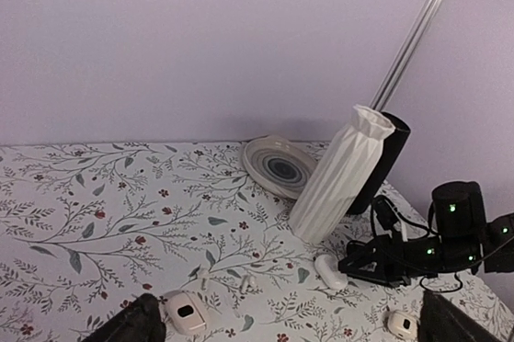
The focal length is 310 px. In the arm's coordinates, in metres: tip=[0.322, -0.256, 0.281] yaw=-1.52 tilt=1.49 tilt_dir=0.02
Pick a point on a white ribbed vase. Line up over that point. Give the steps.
White ribbed vase: pixel (348, 162)
Spot straight below the gripper: below the image
Offset right in the image ≈ 0.132 m
Offset up in the image ≈ 0.324 m
Image right, in the arm's axes = (cos(yaw), sin(yaw)) = (cos(-1.52), sin(-1.52)) = (0.051, -0.999)
Image up, in the arm's axes = (-sin(yaw), cos(yaw)) = (0.999, 0.051)
Move = offset right × image right + offset up × image up = 0.132 × (0.051, -0.999) + 0.324 × (0.999, 0.051) = (0.330, -0.115) m
Goal = tip + move = (0.322, -0.256) + (0.330, -0.115) = (0.652, -0.371) m
Distance to move = √(0.330² + (-0.115)²) = 0.349 m
Lined up before the move (within 0.02 m)? 0.349 ≥ 0.02, so no
